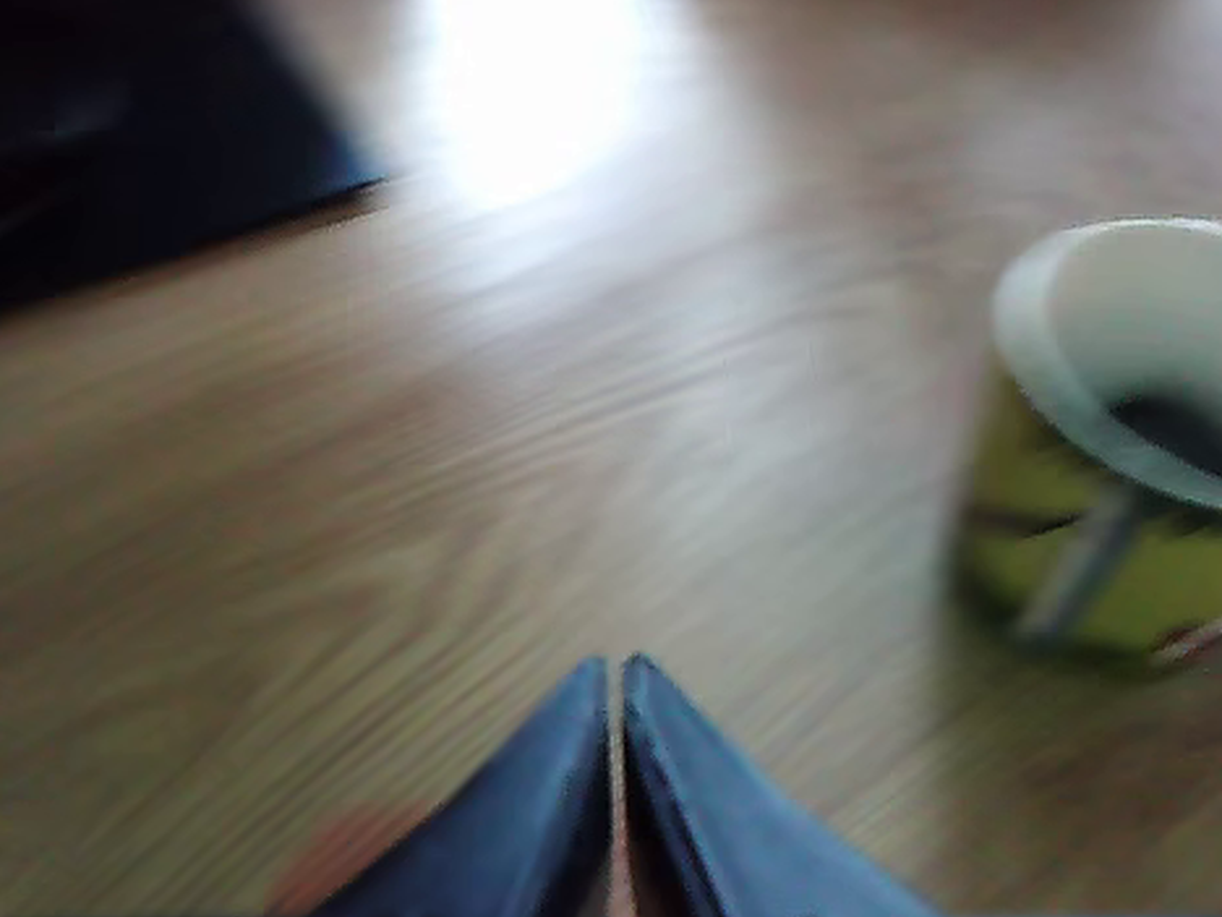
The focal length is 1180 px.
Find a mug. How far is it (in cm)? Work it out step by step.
Pixel: (1186, 434)
Edges: (1149, 661), (1219, 225)
Size in the image = sqrt((1219 - 1149)^2 + (661 - 225)^2) = 442 px
Real size ≈ 10.2 cm
Depth = focal length * real size / size in the image = 1180 * 10.2 / 442 = 27.2 cm
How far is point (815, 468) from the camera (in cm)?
32.5
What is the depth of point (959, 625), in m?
0.294
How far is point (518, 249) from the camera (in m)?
0.377
